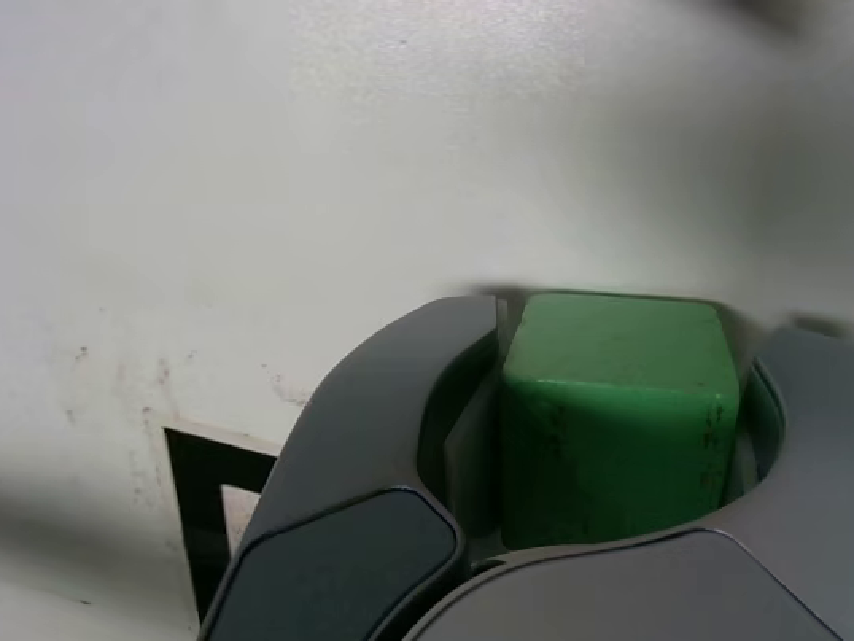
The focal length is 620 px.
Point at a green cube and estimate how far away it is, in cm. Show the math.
Location: (622, 390)
Edges: (501, 421), (735, 421)
Apparent size = 735 - 501 = 234 px
Physical size ≈ 3.9 cm
Distance from the camera = focal length · physical size / apparent size = 620 · 3.9 / 234 = 10.3 cm
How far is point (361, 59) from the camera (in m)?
0.12
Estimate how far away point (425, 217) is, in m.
0.14
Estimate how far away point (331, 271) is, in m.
0.15
